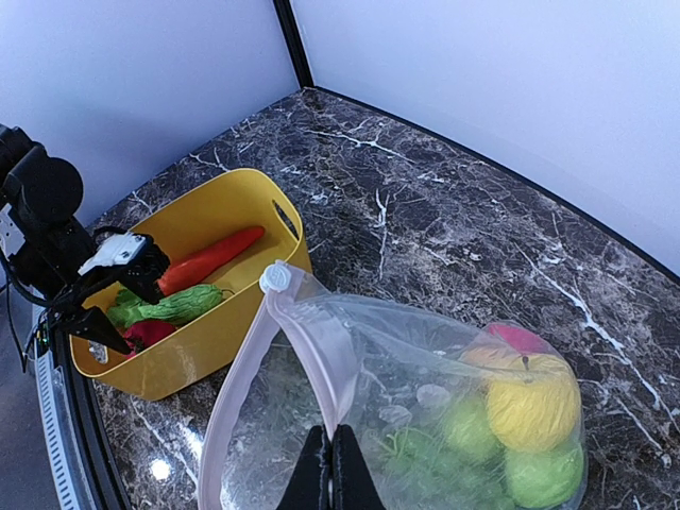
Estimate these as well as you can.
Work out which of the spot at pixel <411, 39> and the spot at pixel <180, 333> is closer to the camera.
spot at pixel <180, 333>
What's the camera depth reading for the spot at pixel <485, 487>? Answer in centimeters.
24.4
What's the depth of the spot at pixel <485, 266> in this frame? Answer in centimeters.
43.1
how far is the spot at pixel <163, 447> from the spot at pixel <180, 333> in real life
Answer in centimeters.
16.8
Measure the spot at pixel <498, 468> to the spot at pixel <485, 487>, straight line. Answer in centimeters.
2.1
